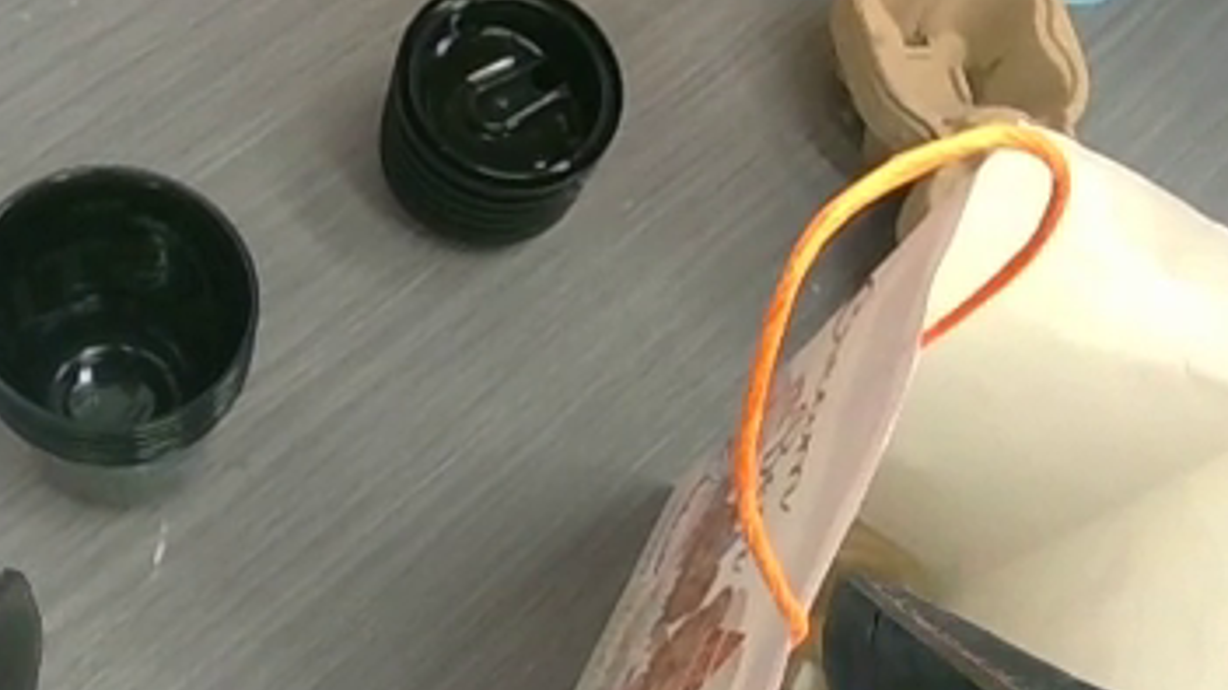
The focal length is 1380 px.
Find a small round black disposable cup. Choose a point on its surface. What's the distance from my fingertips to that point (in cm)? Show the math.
Where the fingertips would meet: pixel (426, 596), depth ≈ 14.9 cm
Small round black disposable cup: pixel (110, 295), depth ≈ 47.8 cm
Ahead = object depth − fingertip depth = 47.8 − 14.9 = 32.9 cm
Right of the fingertips ≈ -11.8 cm
Down from the fingertips ≈ -6.4 cm
Total distance = √(ahead² + right² + down²) = √(32.9² + (-11.8)² + (-6.4)²) = 35.5 cm
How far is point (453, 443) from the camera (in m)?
0.555
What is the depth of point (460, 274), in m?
0.582
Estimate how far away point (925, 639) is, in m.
0.121
